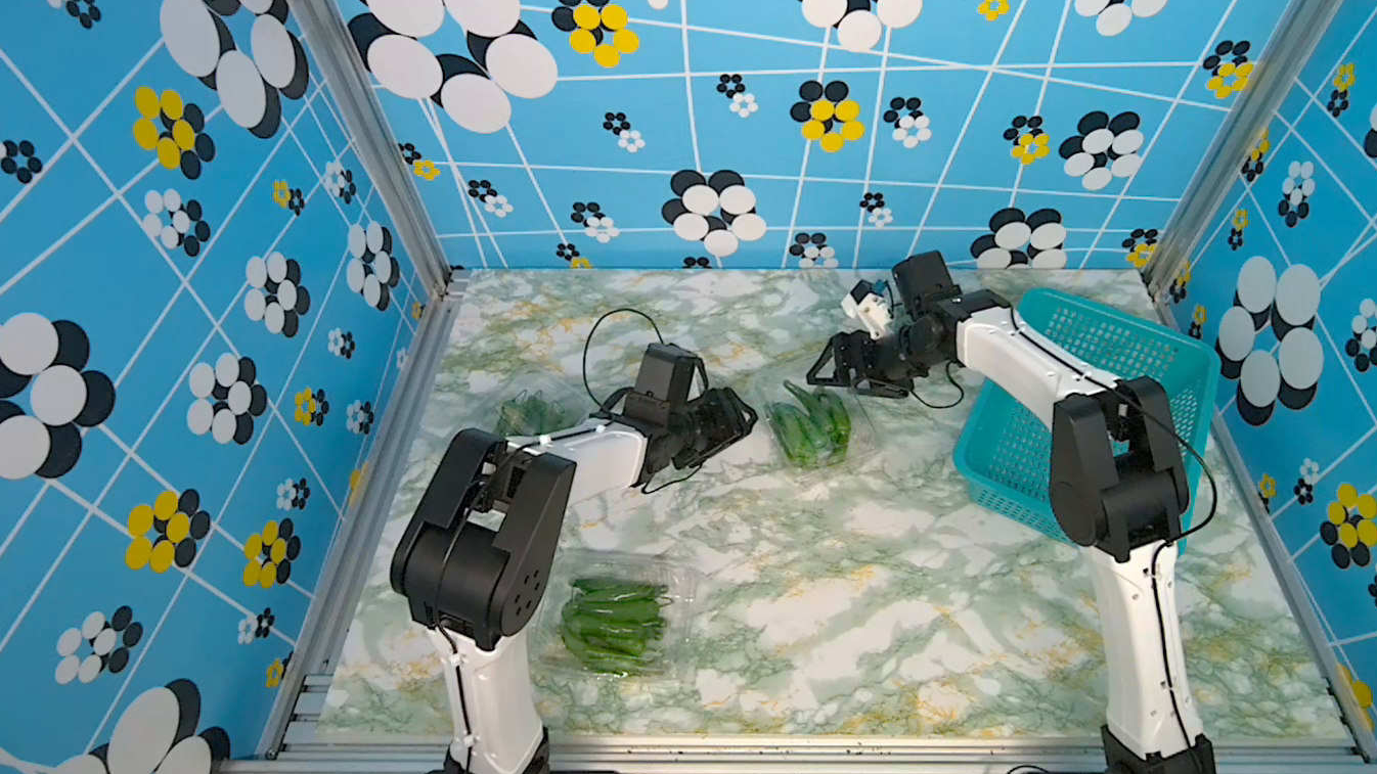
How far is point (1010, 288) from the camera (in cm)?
123.3
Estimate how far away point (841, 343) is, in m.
0.932
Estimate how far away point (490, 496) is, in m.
0.569
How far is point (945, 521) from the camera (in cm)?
95.9
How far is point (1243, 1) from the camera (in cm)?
91.2
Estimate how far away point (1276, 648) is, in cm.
85.4
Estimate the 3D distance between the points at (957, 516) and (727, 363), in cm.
38.7
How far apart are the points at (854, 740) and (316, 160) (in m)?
0.933
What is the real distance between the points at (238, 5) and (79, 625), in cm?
61.5
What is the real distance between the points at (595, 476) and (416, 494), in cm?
46.2
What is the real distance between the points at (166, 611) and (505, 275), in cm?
65.6
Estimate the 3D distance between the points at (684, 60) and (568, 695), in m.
0.783
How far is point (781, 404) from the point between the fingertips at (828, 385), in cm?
7.2
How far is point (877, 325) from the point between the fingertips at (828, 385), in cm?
11.2
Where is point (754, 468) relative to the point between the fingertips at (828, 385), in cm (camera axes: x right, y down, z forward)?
-9.9, 11.0, -0.7
